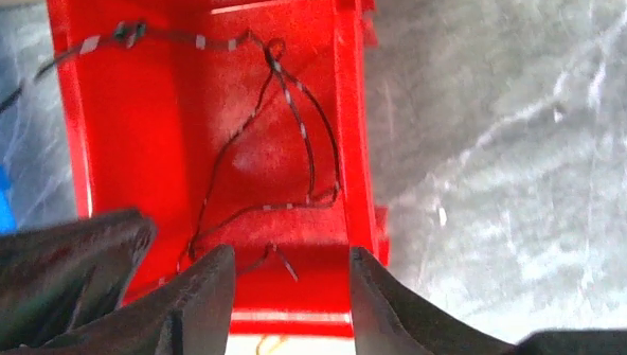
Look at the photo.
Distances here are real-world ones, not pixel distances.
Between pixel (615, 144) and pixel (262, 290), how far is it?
Approx. 0.184 m.

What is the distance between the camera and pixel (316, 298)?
Approx. 0.221 m.

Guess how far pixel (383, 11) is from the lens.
Approx. 0.230 m.

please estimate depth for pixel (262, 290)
Approx. 0.232 m.

